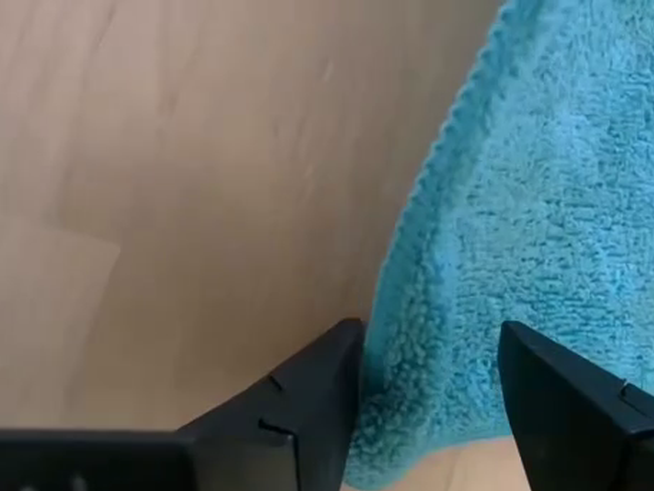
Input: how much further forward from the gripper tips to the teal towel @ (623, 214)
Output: 2 inches.
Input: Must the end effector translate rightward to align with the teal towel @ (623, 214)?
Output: Yes.
